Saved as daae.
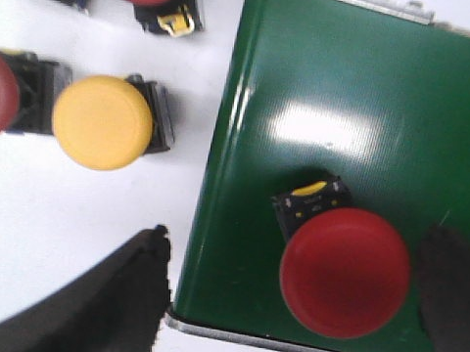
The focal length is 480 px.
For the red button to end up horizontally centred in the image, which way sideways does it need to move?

left

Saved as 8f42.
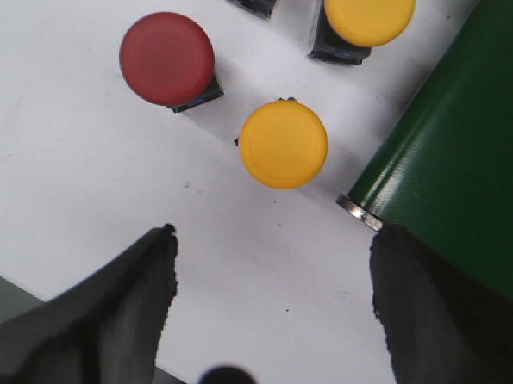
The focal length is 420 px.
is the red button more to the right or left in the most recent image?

left

